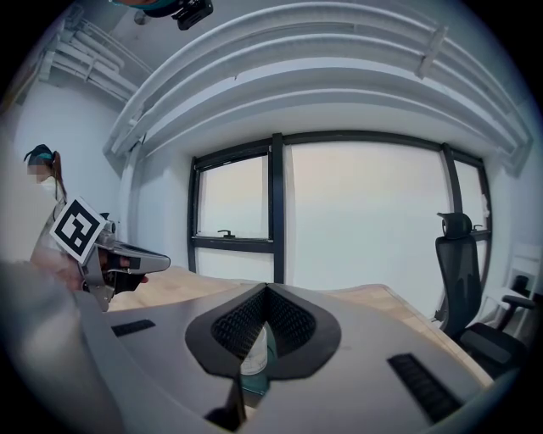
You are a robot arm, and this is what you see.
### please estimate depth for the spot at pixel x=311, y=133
~859 millimeters

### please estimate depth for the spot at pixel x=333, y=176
~860 millimeters

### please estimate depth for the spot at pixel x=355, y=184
~810 millimeters

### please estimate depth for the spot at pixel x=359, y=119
~647 millimeters

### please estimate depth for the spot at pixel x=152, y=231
~961 millimeters

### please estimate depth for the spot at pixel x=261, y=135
~918 millimeters

